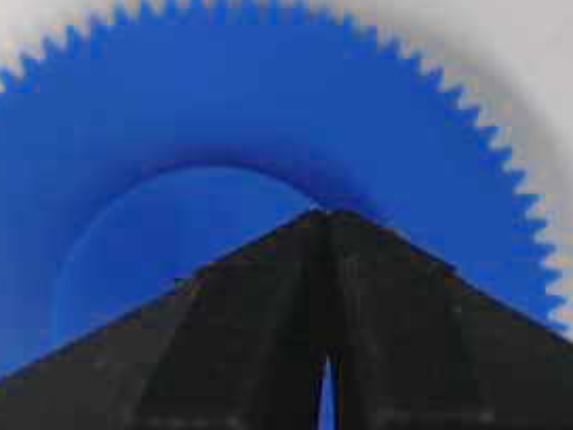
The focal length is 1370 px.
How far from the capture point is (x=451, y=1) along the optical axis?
0.26m

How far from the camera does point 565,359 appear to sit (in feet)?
0.33

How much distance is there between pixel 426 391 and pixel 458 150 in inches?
6.25

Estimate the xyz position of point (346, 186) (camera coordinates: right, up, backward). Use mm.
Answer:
(11, 5, -249)

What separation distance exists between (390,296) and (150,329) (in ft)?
0.07

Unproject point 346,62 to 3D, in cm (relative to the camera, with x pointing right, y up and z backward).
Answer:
(1.1, 2.8, -25.0)

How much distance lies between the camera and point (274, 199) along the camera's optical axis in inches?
9.87

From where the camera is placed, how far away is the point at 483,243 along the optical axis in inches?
9.68

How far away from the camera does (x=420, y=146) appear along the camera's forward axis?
0.816 ft

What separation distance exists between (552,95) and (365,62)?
1.51 inches

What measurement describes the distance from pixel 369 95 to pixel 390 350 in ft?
0.50

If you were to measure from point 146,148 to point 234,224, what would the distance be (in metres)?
0.02

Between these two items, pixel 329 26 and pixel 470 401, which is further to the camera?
pixel 329 26

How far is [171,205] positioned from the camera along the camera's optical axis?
0.25 meters

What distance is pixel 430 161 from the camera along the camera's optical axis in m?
0.25

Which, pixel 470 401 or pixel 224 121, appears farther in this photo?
pixel 224 121

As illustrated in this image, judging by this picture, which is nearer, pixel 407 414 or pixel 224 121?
pixel 407 414

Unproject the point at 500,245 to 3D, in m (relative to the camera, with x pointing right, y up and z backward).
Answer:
(0.039, -0.006, -0.246)

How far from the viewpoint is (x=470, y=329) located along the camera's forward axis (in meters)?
0.11

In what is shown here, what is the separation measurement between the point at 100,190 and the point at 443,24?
0.07 meters

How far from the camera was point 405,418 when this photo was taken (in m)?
0.09
